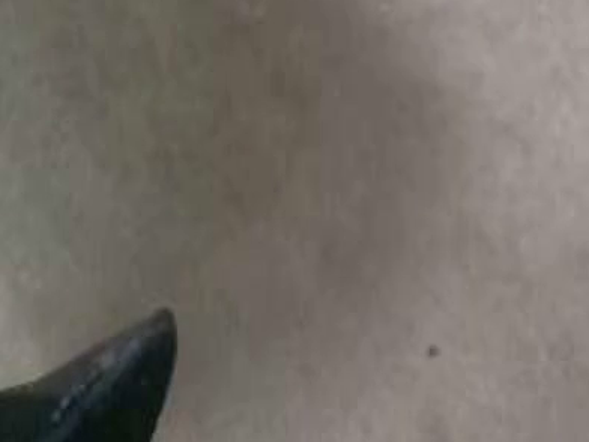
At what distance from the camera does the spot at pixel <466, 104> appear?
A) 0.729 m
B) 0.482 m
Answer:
B
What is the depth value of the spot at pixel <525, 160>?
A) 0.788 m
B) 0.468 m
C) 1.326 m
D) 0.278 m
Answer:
B
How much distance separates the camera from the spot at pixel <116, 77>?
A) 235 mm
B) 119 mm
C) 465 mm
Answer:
C
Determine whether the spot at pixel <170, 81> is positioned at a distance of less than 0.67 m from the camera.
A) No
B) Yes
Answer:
B
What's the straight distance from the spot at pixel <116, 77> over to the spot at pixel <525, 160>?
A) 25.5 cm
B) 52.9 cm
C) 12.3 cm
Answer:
A
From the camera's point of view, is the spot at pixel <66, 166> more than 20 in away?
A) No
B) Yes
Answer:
A
